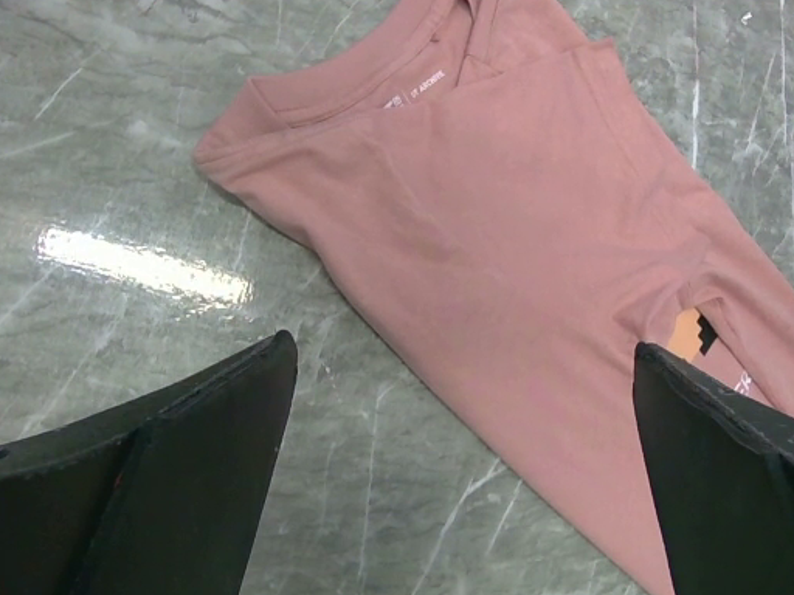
Prompt: Please say distance from gripper finger tip until the pink cloth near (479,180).
Response: About 229 millimeters straight-line.

